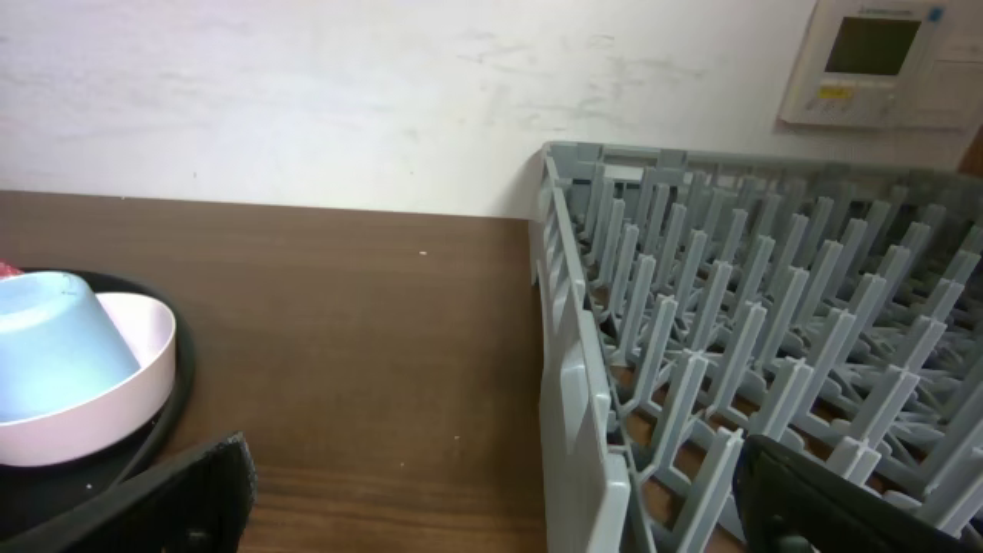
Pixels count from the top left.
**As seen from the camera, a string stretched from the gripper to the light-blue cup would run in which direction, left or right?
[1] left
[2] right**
[1]

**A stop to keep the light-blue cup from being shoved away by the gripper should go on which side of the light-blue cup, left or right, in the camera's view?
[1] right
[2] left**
[2]

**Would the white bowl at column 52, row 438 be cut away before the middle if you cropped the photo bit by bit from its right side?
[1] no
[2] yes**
[1]

